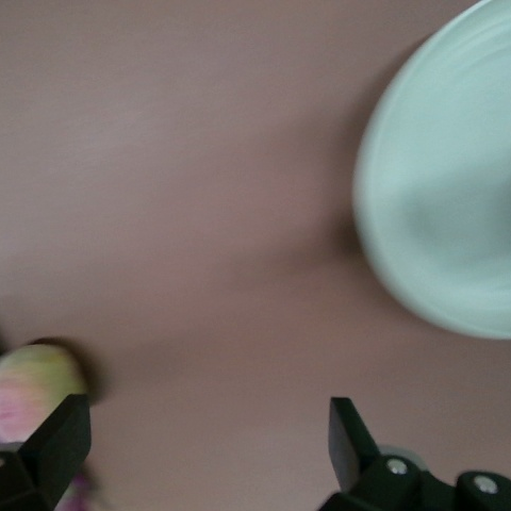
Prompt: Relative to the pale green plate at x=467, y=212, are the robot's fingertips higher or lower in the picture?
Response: Lower.

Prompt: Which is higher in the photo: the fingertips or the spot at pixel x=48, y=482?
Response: The fingertips.

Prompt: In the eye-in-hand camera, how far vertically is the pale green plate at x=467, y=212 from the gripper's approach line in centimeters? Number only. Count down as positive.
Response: -7.6

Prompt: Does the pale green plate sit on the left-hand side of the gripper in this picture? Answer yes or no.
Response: No.

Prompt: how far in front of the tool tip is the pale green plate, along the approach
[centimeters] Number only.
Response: 12.7

